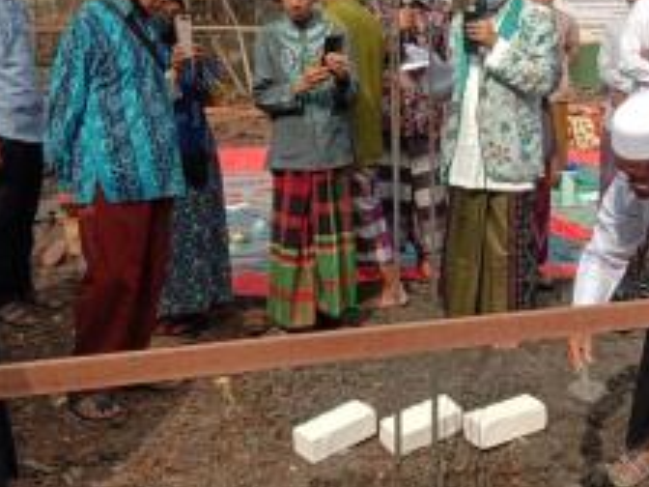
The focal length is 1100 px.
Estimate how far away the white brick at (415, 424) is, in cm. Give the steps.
Edge pixels: (379, 441), (462, 410)
Real span ≈ 38.5 cm
Span in the image = √((462 − 379)² + (441 − 410)²) = 89 px
Depth = focal length × real span ÷ span in the image = 1100 × 38.5 ÷ 89 = 475.8 cm
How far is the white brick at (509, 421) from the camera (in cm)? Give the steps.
Edge pixels: (463, 435), (547, 408)
Real span ≈ 38.2 cm
Span in the image = √((547 − 463)² + (435 − 408)²) = 88 px
Depth = focal length × real span ÷ span in the image = 1100 × 38.2 ÷ 88 = 477.5 cm
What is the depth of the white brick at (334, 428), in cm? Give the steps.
Edge pixels: (292, 450), (376, 411)
Real span ≈ 39.1 cm
Span in the image = √((376 − 292)² + (450 − 411)²) = 93 px
Depth = focal length × real span ÷ span in the image = 1100 × 39.1 ÷ 93 = 462.5 cm
